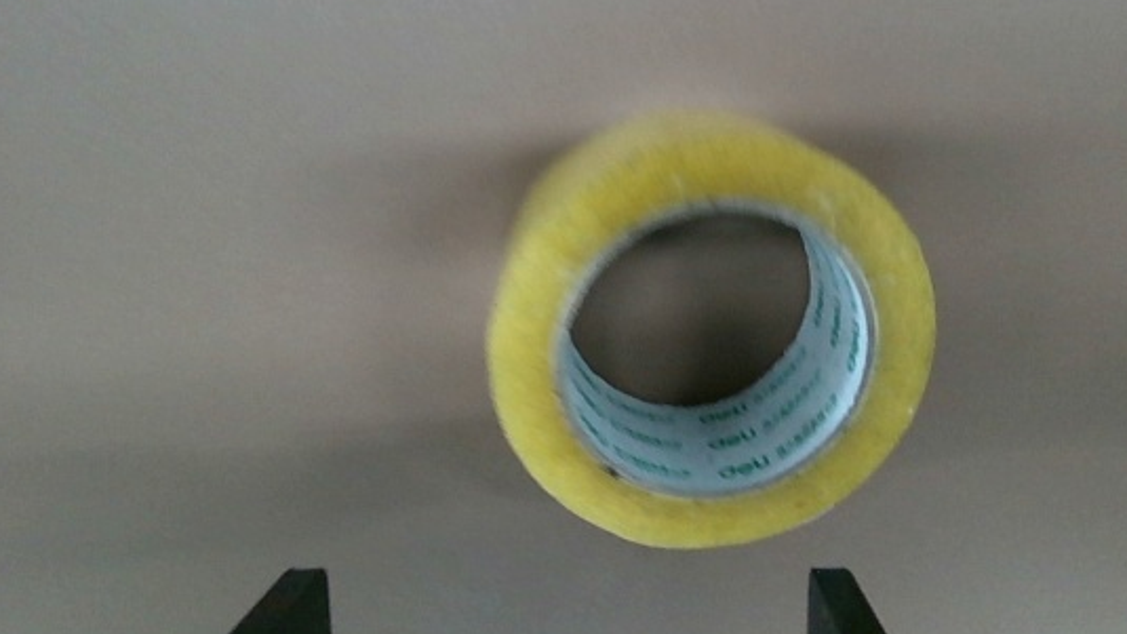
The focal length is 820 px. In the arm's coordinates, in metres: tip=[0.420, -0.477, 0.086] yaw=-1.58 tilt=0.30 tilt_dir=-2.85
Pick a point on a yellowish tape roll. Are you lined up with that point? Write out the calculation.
Yellowish tape roll: pixel (738, 468)
Going straight down, the gripper lands at: (564, 457)
Error right in the picture: about 0.048 m
Error up in the picture: about -0.016 m
Picture right, in the arm's axes = (cos(yaw), sin(yaw)) = (cos(-1.58), sin(-1.58)) = (-0.009, -1.000)
Picture up, in the arm's axes = (-sin(yaw), cos(yaw)) = (1.000, -0.009)
Move = error right * picture right + error up * picture up = 0.048 * (-0.009, -1.000) + (-0.016) * (1.000, -0.009) = (-0.016, -0.048) m
Goal = tip + move = (0.420, -0.477) + (-0.016, -0.048) = (0.404, -0.525) m
Distance to move = sqrt((-0.016)^2 + (-0.048)^2) = 0.051 m
Lined up (within 0.02 m)? 0.051 >= 0.02, so no
